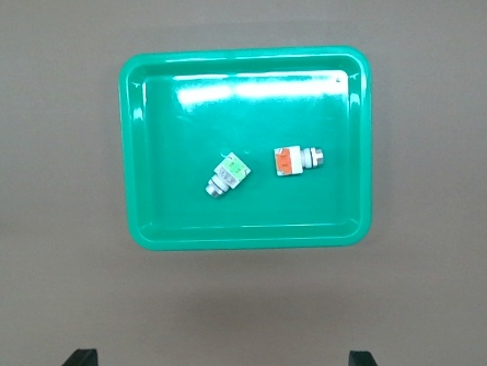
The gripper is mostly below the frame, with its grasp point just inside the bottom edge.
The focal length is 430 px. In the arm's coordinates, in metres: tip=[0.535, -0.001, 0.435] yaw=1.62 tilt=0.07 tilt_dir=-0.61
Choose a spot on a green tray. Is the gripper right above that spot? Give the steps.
Green tray: at (246, 237)
Going straight down, the gripper lands at: (257, 199)
Gap right in the picture: about -0.015 m
Gap up in the picture: about -0.048 m
Picture right, in the arm's axes = (cos(yaw), sin(yaw)) = (cos(1.62), sin(1.62)) = (-0.049, 0.999)
Picture up, in the arm's axes = (-sin(yaw), cos(yaw)) = (-0.999, -0.049)
Move = gap right * picture right + gap up * picture up = -0.015 * (-0.049, 0.999) + (-0.048) * (-0.999, -0.049) = (0.049, -0.013) m
New position = tip + move = (0.535, -0.001) + (0.049, -0.013) = (0.584, -0.014) m
Length of the move = sqrt(0.049^2 + (-0.013)^2) = 0.051 m
Lined up (within 0.02 m)? 0.051 >= 0.02, so no
